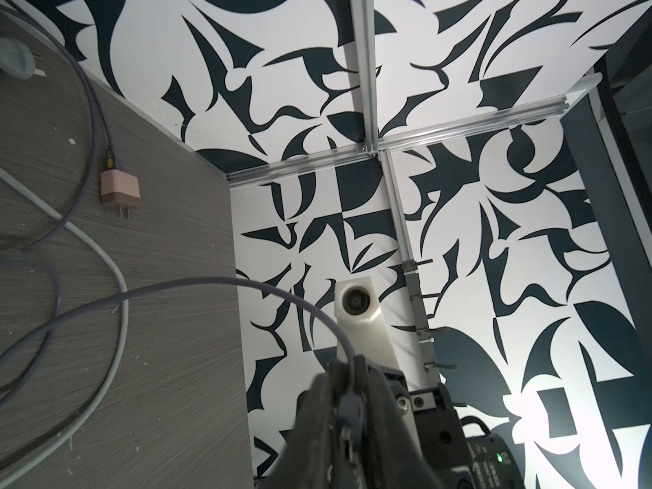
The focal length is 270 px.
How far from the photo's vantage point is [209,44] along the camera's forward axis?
1.420 ft

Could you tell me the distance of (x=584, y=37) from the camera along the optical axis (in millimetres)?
500

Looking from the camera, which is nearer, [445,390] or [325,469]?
[325,469]

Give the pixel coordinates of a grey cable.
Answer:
(199,282)

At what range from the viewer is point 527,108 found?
690 millimetres

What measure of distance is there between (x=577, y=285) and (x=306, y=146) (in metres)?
0.76

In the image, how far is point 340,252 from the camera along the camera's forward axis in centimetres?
75.5

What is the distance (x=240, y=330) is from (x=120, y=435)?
1.336 ft

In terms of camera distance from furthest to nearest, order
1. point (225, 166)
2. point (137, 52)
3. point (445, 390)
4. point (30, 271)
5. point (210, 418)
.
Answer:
1. point (225, 166)
2. point (210, 418)
3. point (137, 52)
4. point (30, 271)
5. point (445, 390)

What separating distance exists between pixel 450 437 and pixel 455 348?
59.0 cm

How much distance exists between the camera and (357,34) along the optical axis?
16.52 inches

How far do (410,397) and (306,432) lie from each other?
0.12 m

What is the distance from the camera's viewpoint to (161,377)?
452 millimetres

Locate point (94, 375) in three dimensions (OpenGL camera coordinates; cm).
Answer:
(-27.7, -14.6, -35.3)

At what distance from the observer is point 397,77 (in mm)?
540

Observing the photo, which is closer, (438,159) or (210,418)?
(210,418)

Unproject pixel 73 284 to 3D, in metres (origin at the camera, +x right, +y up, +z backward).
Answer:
(-0.298, -0.043, -0.348)

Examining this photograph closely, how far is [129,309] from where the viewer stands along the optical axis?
0.41 meters
